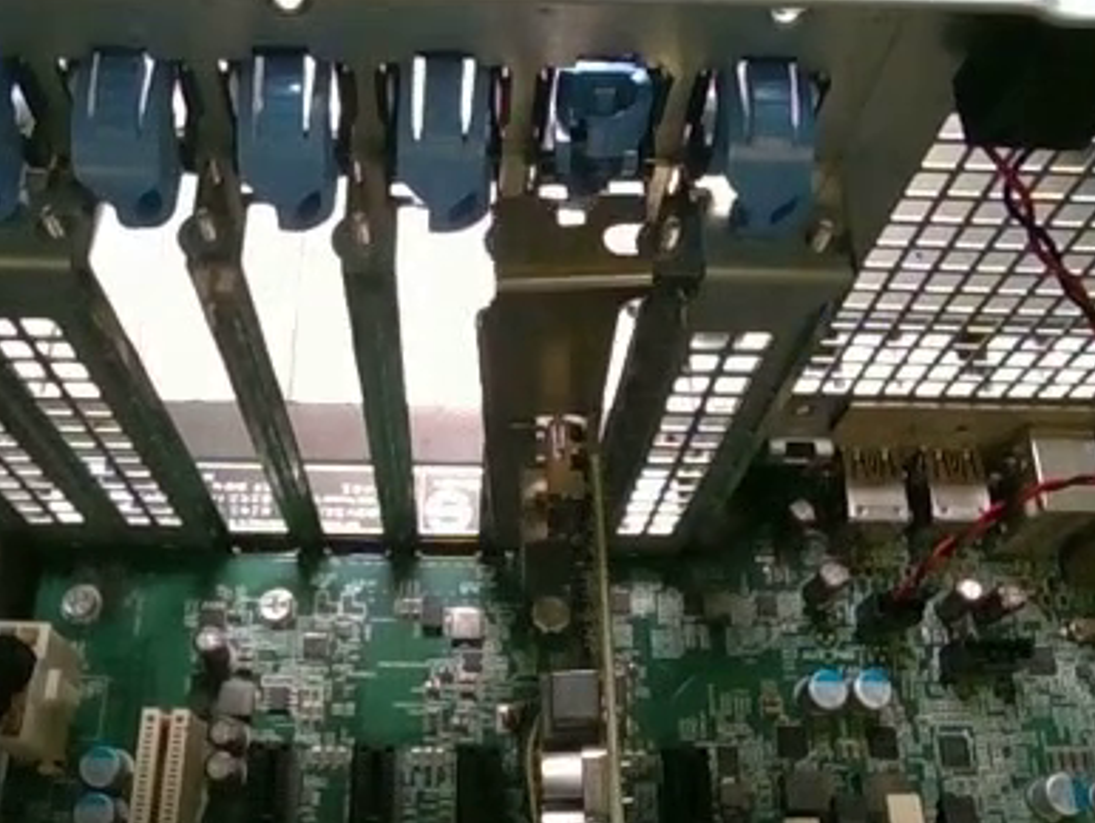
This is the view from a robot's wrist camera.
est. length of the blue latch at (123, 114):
21 mm
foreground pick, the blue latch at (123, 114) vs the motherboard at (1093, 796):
the blue latch
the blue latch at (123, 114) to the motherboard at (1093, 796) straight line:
219 mm
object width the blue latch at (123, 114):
12 mm
